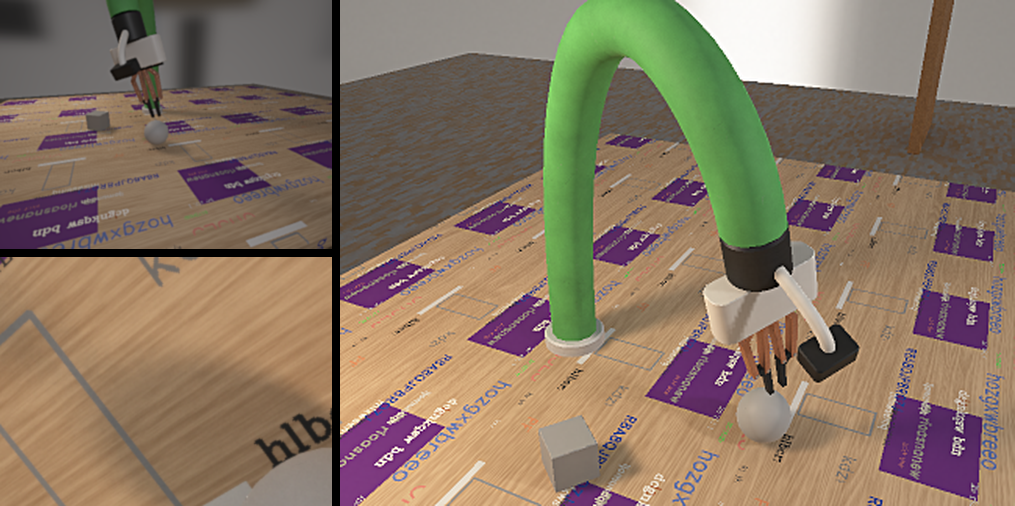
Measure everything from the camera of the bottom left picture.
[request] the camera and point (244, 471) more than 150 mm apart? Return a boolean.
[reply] true
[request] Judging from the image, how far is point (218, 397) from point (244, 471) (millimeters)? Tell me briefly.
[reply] About 29 mm.
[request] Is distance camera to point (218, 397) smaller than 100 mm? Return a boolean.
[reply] false
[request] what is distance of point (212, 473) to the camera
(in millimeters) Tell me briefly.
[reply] About 223 mm from the camera.
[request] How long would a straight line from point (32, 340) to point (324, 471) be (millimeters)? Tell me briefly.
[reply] They're about 123 mm apart.
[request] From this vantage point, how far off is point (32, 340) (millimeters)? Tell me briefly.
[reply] About 234 mm.
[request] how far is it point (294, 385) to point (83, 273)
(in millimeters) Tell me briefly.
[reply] Straight line: 83 mm.
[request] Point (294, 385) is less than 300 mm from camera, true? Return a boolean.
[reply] true
